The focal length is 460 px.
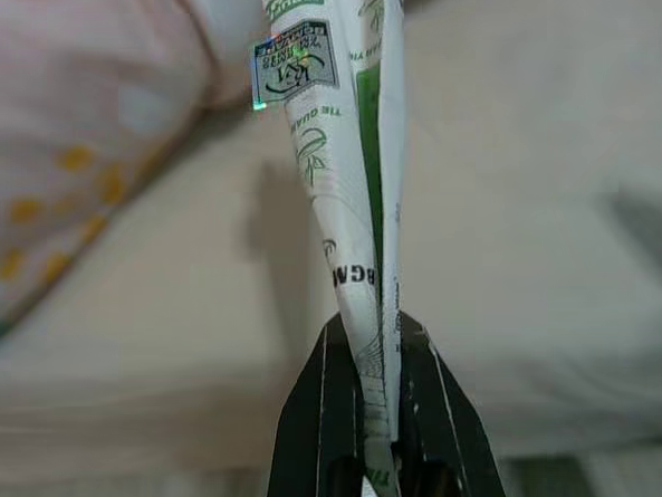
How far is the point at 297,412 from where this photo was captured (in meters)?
0.075

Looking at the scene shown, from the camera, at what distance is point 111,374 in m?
0.210

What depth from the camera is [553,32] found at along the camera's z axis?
12.25 inches

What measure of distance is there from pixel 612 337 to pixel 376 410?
0.580ft

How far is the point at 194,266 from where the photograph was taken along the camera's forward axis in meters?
0.219

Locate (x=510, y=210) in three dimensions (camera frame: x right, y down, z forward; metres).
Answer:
(0.092, -0.019, 0.234)

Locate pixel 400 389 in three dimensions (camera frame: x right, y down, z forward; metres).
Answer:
(0.012, 0.025, 0.080)

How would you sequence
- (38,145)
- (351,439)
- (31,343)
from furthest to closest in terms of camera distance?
(31,343), (38,145), (351,439)

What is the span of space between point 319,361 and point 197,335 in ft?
0.455

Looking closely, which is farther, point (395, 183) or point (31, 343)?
point (31, 343)

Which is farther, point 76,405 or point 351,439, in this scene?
point 76,405

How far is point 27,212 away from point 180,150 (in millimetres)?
93

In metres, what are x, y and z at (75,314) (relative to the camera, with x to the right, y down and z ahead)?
(-0.116, 0.030, 0.208)

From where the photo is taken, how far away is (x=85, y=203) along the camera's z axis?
0.195 meters

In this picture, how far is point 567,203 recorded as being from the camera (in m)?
0.236

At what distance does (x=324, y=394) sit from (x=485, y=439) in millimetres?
26

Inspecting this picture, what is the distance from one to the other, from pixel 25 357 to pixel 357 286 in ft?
0.637

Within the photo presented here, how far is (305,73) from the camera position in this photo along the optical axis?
104 millimetres

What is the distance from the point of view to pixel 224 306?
21.0 centimetres

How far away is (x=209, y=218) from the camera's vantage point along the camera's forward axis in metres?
0.231

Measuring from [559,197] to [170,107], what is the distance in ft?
0.644

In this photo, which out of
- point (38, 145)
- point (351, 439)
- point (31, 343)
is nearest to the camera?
point (351, 439)
